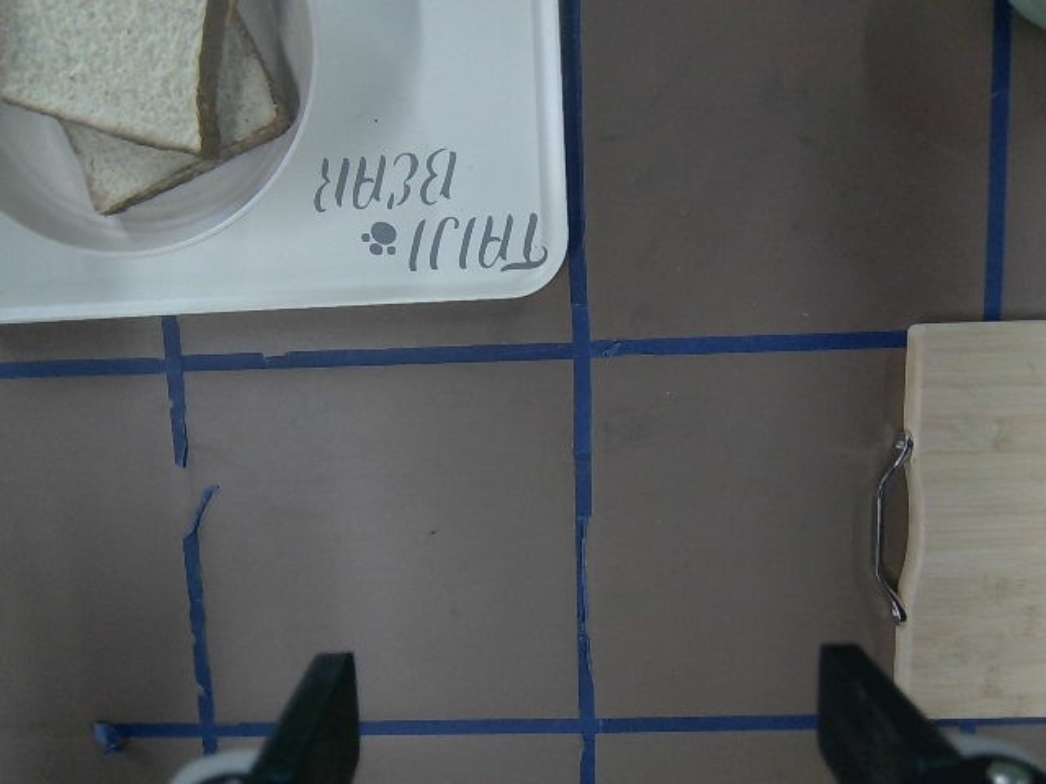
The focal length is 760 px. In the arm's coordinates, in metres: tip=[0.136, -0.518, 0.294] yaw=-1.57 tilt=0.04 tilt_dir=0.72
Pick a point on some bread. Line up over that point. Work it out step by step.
Bread: pixel (125, 69)
Spot straight below the gripper: (564, 454)
Gap right in the image ~ -0.214 m
Gap up in the image ~ 0.206 m
Image right, in the arm's axes = (cos(yaw), sin(yaw)) = (cos(-1.57), sin(-1.57)) = (0.001, -1.000)
Image up, in the arm's axes = (-sin(yaw), cos(yaw)) = (1.000, 0.001)
Move = gap right * image right + gap up * image up = -0.214 * (0.001, -1.000) + 0.206 * (1.000, 0.001) = (0.206, 0.214) m
Goal = tip + move = (0.136, -0.518) + (0.206, 0.214) = (0.342, -0.304) m
Length of the move = sqrt(0.206**2 + 0.214**2) = 0.297 m
Already lined up (within 0.02 m)? 0.297 >= 0.02, so no
